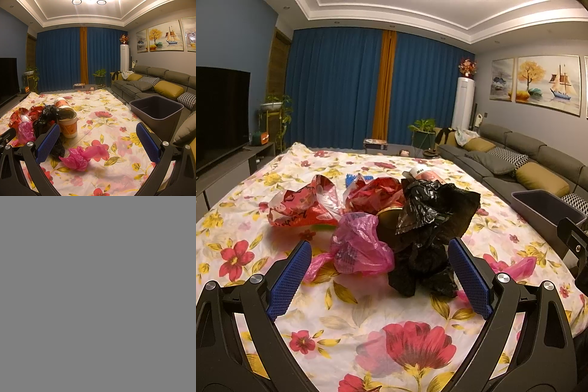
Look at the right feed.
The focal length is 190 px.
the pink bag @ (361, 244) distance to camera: 193 millimetres.
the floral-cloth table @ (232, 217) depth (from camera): 268 millimetres.
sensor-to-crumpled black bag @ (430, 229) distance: 199 millimetres.
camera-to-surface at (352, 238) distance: 199 millimetres.
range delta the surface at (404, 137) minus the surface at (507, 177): 1622 millimetres.
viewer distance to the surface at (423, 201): 231 millimetres.
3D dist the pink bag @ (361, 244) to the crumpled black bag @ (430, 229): 78 millimetres.
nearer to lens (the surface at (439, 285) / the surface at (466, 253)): The surface at (466, 253).
